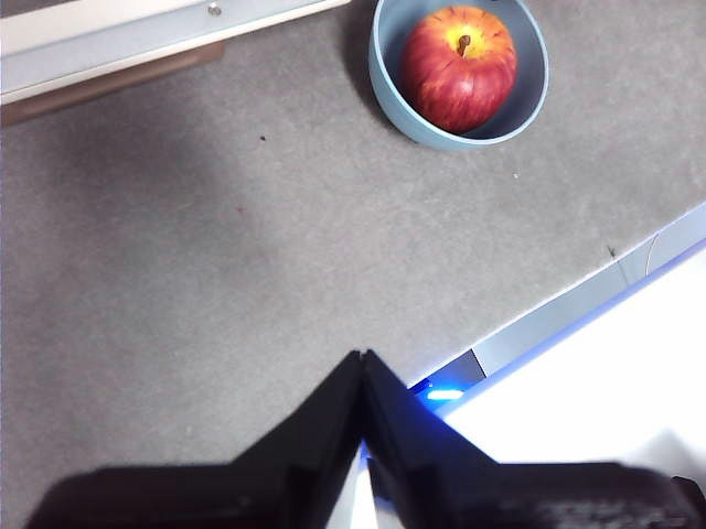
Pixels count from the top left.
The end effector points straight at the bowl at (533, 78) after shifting 10.9 cm to the right and 7.0 cm up.
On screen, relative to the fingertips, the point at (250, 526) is lower.
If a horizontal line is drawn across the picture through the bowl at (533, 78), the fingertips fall below it.
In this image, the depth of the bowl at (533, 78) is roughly 32.1 cm.
